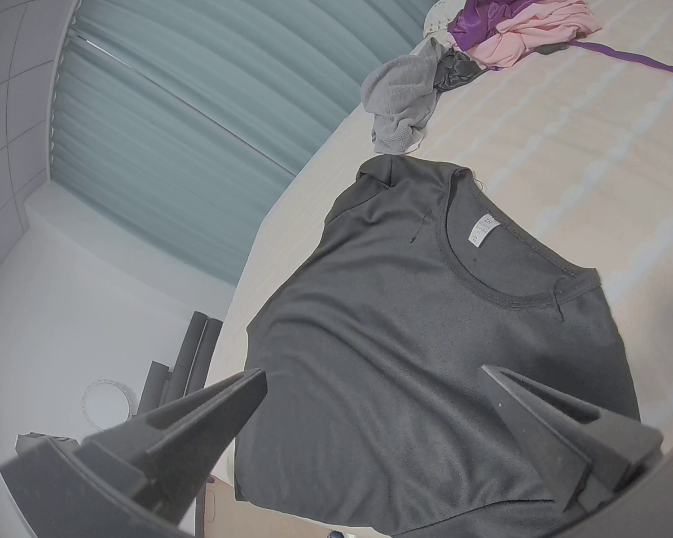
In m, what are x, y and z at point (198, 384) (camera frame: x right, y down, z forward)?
(-1.291, 1.058, 1.889)

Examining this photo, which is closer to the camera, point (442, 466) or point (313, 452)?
point (442, 466)

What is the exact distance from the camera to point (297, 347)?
36.8 centimetres

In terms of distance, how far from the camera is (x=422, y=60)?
0.339 m

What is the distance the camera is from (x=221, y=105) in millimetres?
1291

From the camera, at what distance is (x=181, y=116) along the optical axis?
4.332 ft

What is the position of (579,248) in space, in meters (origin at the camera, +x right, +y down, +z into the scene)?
(0.168, -0.012, 0.109)

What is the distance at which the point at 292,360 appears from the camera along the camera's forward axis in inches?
14.28

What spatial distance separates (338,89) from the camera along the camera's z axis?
48.57 inches

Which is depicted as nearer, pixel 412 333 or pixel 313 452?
pixel 412 333

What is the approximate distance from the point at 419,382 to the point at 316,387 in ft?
0.510

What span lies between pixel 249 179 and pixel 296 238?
134.6 cm

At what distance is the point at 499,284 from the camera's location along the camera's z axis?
0.154m

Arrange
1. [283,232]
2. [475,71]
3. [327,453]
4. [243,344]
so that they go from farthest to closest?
[283,232], [243,344], [475,71], [327,453]

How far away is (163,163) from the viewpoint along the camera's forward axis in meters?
1.563

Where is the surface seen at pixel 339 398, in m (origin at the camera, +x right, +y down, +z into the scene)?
(0.001, 0.143, 0.240)

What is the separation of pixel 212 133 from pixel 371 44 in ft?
4.043

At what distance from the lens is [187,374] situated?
1.903m

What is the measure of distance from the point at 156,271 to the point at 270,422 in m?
2.587

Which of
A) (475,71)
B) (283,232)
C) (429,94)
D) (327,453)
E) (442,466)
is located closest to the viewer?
(442,466)

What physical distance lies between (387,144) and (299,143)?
53.12 inches

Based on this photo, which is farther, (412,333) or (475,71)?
(475,71)

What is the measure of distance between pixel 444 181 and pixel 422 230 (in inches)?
2.68
